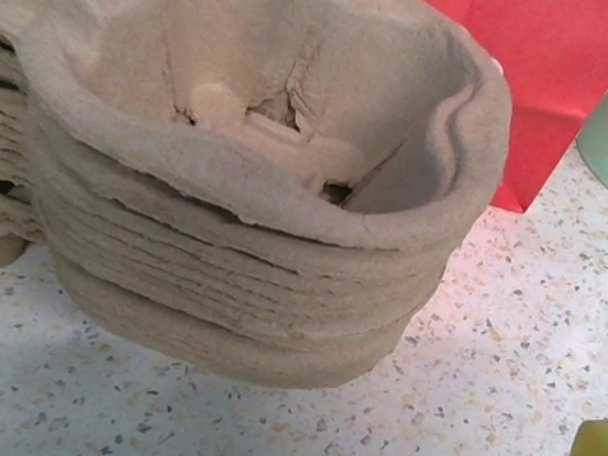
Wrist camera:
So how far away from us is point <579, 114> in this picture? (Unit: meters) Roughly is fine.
Looks like 0.22 metres.
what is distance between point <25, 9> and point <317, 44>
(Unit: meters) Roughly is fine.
About 0.08 metres apart.
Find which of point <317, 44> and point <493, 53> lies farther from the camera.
Point <493, 53>.
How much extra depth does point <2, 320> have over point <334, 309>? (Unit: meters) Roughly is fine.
Point <2, 320> sits 0.07 metres further back.
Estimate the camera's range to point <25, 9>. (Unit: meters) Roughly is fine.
Depth: 0.13 metres.
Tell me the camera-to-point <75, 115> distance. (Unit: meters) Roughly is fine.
Approximately 0.11 metres.
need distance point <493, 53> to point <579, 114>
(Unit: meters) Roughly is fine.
0.04 metres
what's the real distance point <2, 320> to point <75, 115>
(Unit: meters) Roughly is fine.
roughly 0.11 metres
